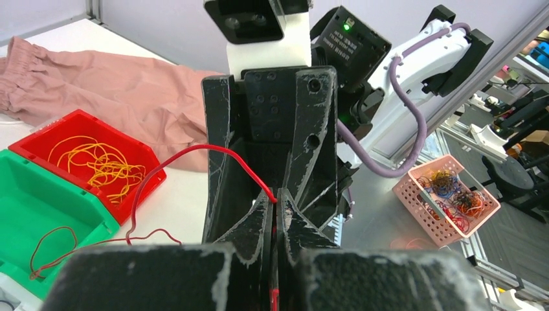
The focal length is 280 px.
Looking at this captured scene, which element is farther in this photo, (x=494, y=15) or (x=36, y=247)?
(x=494, y=15)

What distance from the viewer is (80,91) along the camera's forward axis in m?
0.520

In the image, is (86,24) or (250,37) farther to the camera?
(86,24)

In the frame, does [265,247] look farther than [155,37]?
No

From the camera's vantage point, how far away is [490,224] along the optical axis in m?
2.470

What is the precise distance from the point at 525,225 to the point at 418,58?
3330mm

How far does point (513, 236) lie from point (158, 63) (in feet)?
10.314

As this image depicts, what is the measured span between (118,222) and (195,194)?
0.150 meters

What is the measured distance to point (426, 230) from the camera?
73.9cm

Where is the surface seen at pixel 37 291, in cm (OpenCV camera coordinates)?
(-28.1, 15.7, 32.2)

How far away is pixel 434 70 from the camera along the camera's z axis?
1.261 ft

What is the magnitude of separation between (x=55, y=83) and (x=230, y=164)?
529 millimetres

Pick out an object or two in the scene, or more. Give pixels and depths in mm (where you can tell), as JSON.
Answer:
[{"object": "red bin", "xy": [45, 133], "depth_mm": 424}, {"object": "orange-yellow strands", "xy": [104, 167]}, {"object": "pink basket", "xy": [447, 198], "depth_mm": 857}, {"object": "single red cable", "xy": [199, 146]}]

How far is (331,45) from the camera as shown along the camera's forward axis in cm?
23.2

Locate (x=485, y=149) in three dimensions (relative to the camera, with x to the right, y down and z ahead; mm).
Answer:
(944, -29, 1263)

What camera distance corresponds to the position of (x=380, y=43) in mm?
224

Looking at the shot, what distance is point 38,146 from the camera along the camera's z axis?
42.1 cm

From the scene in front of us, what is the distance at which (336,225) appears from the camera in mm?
639
